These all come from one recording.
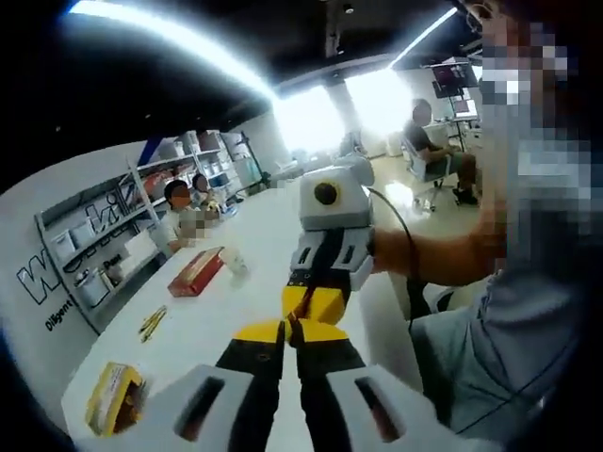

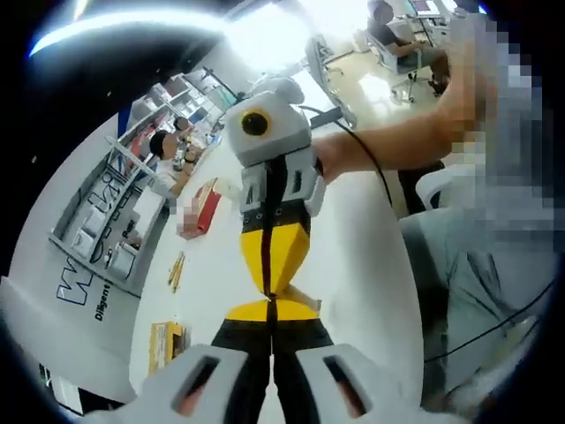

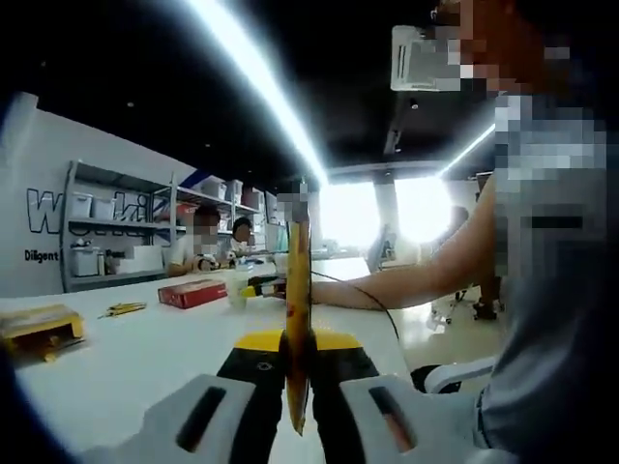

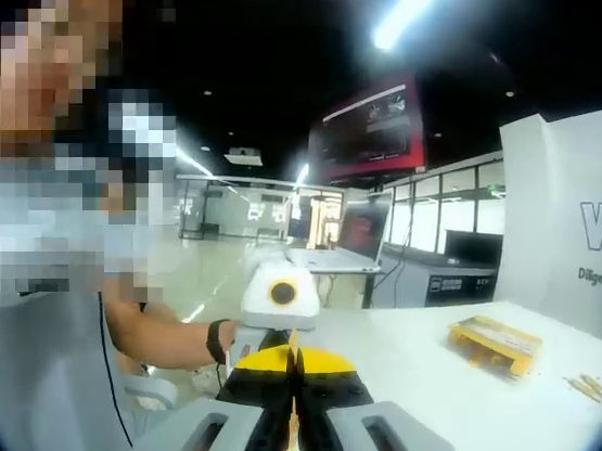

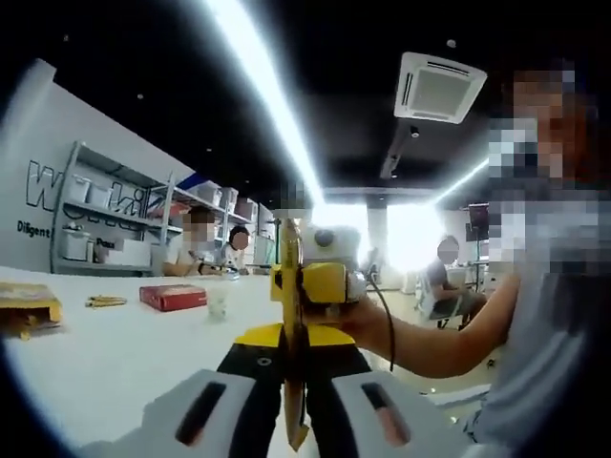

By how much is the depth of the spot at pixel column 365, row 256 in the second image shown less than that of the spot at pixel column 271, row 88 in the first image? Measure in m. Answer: 3.587
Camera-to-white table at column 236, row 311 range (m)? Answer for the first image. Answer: 0.421
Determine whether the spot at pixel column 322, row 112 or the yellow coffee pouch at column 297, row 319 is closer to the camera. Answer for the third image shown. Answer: yellow coffee pouch at column 297, row 319
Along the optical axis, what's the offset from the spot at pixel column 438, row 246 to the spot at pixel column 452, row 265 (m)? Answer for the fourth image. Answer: -1.824
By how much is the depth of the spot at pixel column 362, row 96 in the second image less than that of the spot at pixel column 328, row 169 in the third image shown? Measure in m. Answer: 3.011
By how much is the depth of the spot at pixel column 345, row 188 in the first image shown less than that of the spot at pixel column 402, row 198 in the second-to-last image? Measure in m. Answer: 4.938
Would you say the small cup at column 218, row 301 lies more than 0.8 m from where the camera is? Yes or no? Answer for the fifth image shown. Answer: no
